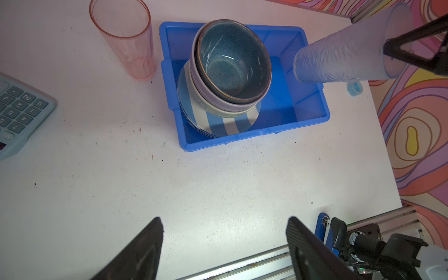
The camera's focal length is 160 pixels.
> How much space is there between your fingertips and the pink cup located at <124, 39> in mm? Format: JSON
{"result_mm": 284}
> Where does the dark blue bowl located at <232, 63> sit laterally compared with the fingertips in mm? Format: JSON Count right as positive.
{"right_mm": 20}
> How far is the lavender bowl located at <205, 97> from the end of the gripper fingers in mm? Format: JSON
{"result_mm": 210}
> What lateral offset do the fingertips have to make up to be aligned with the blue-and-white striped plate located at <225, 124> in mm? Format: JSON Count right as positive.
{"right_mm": 5}
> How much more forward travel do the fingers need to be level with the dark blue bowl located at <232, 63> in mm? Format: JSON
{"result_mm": 303}
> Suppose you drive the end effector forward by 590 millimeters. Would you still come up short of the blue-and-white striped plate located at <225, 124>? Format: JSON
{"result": false}
